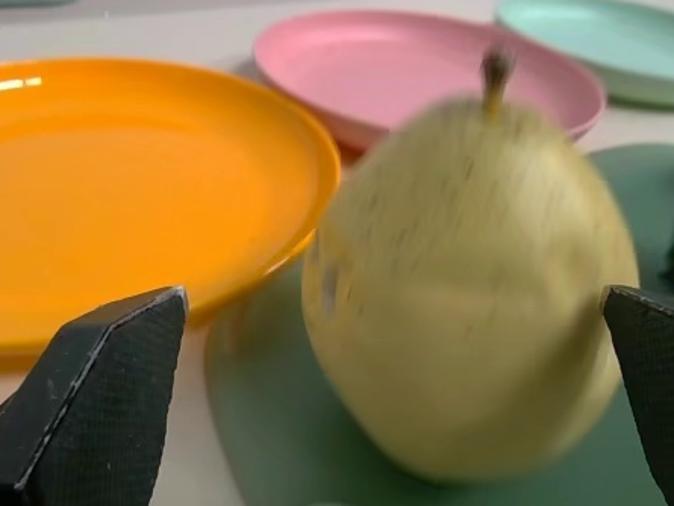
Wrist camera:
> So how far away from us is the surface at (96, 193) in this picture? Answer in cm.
approx. 23.2 centimeters
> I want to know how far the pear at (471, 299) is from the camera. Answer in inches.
approx. 3.9 inches
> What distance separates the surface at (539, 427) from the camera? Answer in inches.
approx. 4.2 inches
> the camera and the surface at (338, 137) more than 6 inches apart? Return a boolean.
true
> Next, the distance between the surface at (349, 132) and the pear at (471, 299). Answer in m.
approx. 0.179 meters
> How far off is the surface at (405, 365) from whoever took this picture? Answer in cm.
approx. 10.7 centimeters
